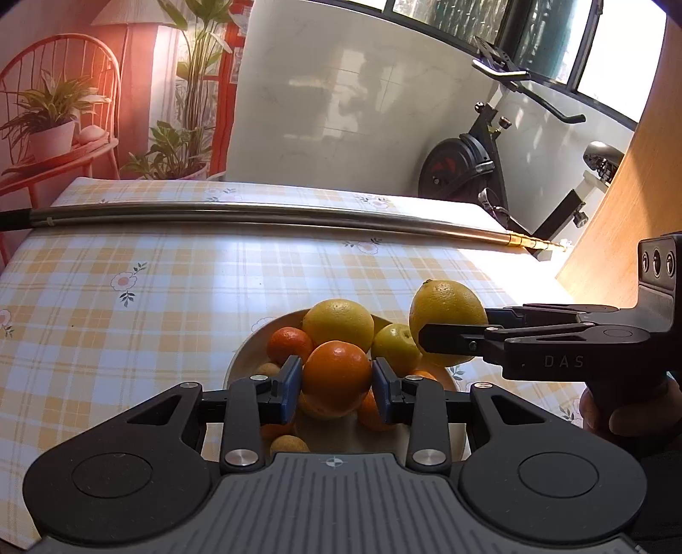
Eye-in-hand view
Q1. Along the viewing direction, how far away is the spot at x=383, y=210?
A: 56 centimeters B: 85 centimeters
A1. A

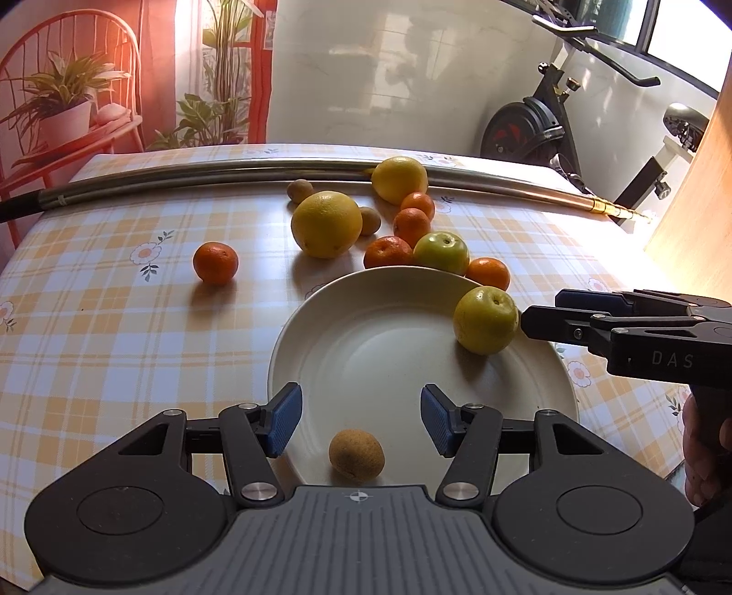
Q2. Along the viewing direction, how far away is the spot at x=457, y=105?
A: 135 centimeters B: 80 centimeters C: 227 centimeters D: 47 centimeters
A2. A

